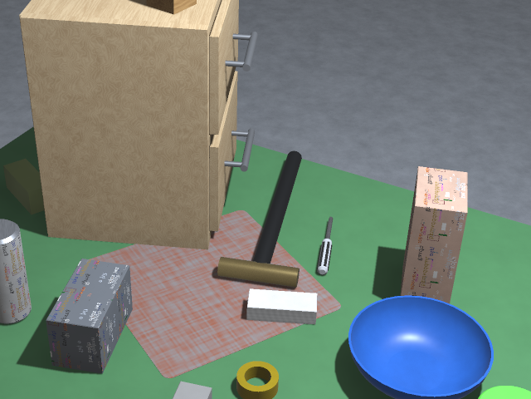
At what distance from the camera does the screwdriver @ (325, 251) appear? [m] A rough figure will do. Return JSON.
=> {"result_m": 1.3}
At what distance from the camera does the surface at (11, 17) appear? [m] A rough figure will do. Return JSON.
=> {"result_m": 3.8}
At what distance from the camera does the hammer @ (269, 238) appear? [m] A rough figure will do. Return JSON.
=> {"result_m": 1.3}
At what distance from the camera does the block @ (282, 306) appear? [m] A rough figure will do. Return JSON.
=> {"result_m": 1.2}
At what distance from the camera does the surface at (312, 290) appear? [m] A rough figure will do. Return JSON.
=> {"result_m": 1.2}
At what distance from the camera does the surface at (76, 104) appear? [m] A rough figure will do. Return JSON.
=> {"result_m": 1.2}
